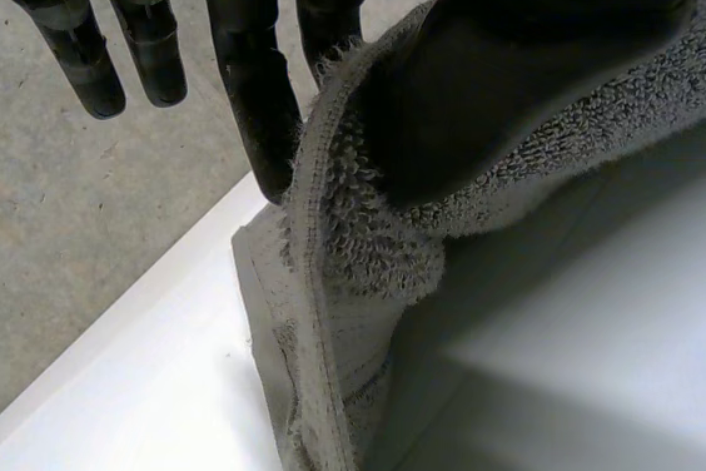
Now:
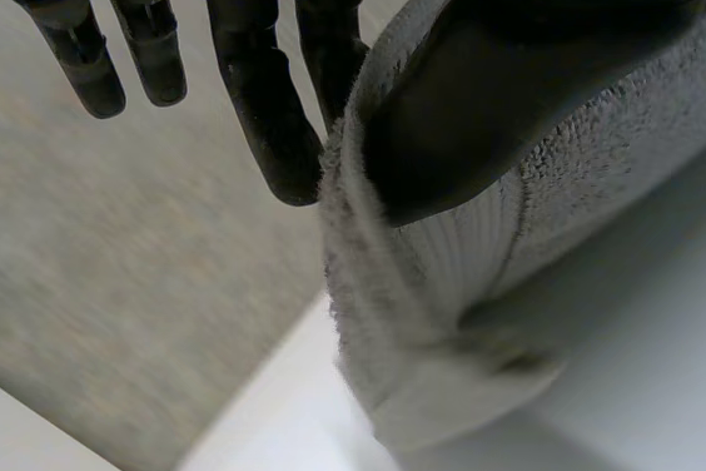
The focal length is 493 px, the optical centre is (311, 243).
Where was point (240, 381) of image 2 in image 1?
[45, 359]
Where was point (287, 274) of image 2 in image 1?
[109, 248]
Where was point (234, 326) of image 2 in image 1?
[42, 299]
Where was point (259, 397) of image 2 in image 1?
[59, 376]
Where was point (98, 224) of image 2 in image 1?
out of view
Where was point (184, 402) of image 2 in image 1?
out of view
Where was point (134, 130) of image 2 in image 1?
out of view
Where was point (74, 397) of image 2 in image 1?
out of view
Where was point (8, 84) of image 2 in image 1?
out of view
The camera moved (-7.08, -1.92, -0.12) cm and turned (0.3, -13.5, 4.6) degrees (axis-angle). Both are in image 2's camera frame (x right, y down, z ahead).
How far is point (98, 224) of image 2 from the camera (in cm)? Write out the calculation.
Same point in image 1: out of view, so can't triangulate
Depth by eye ≈ 60.6 cm
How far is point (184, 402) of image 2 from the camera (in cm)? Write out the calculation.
Same point in image 1: out of view, so can't triangulate
Depth by eye ≈ 64.3 cm
